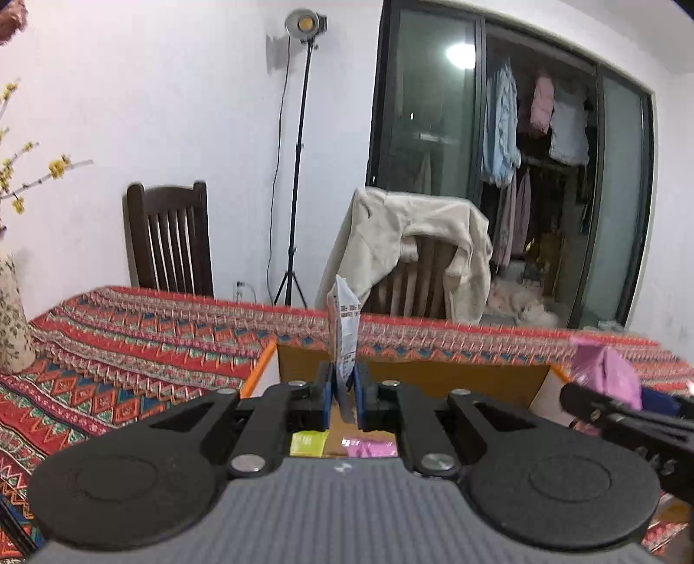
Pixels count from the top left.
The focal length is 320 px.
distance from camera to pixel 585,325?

Looking through the camera, pixel 585,325 is about 2.05 m away.

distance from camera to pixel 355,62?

Looking through the camera, pixel 355,62 is about 1.52 m away.

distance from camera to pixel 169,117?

Looking through the camera, pixel 169,117 is about 0.75 m away.

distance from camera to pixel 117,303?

Looking through the camera, pixel 117,303 is about 0.52 m away.

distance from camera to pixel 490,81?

Looking through the camera, pixel 490,81 is about 2.06 m away.

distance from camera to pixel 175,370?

Looking through the camera, pixel 175,370 is about 0.36 m away.

